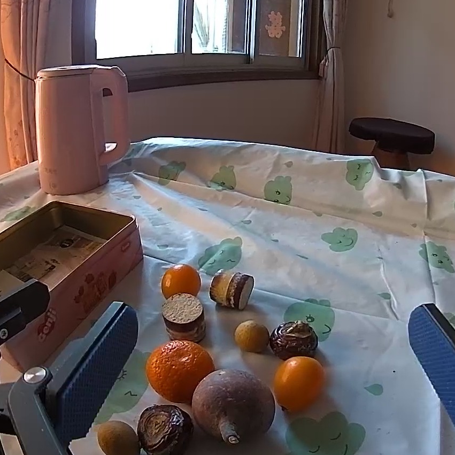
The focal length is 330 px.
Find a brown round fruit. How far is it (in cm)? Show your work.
Location: (296, 337)
Endpoints: (269, 343), (317, 336)
Size in pixels = √((317 − 269)² + (343 − 336)²) = 49 px
Real size ≈ 3.6 cm
Depth = focal length × real size / size in pixels = 330 × 3.6 / 49 = 24.2 cm
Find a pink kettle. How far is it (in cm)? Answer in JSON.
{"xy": [70, 125], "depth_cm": 45.2}
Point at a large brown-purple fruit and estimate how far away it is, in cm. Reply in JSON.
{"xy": [231, 405], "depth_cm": 15.4}
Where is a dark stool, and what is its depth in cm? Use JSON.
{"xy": [394, 137], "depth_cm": 192.0}
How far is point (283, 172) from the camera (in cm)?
49.7
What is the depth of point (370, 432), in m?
0.173
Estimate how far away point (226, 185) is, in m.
0.512
